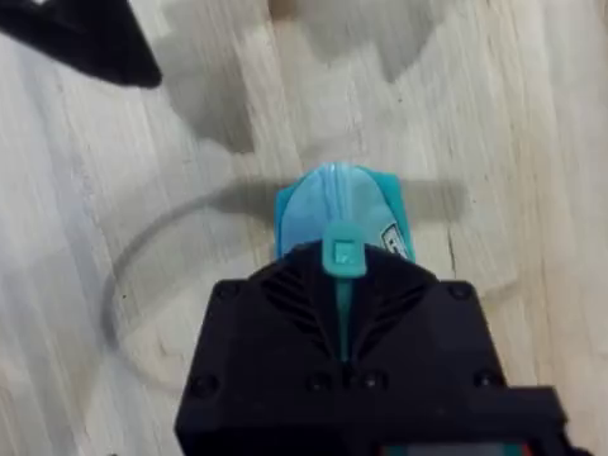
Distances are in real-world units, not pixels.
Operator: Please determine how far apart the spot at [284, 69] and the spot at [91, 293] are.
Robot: Approximately 0.195 m.
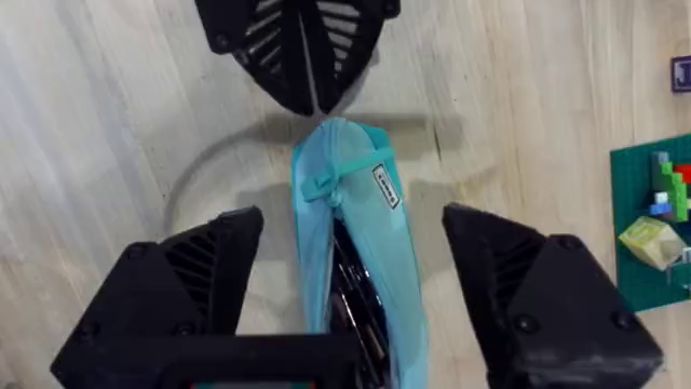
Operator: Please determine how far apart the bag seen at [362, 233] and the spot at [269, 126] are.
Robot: Approximately 0.130 m.
